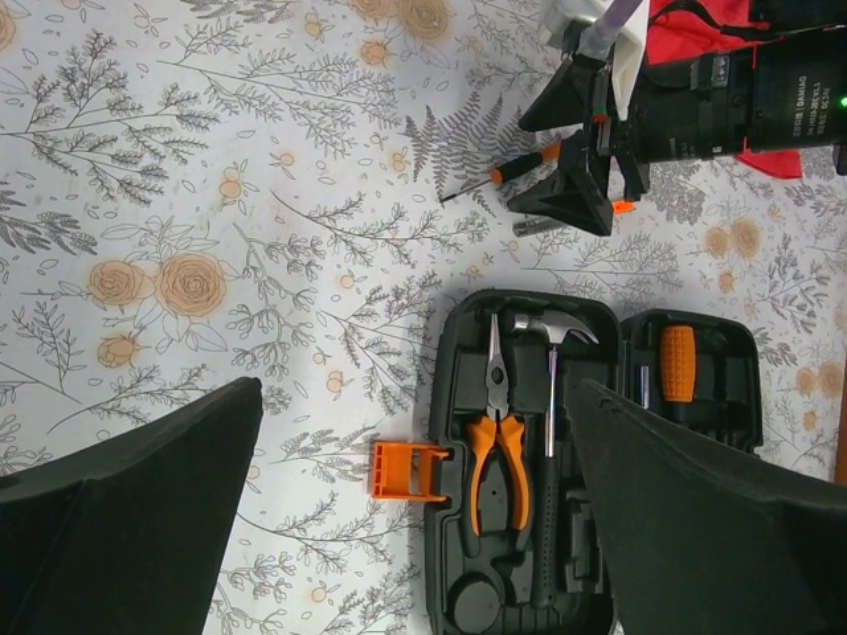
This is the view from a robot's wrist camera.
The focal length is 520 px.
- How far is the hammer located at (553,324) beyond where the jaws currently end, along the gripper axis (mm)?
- Around 159 millimeters forward.
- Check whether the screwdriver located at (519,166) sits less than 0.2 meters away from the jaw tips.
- No.
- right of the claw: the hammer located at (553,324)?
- Yes.
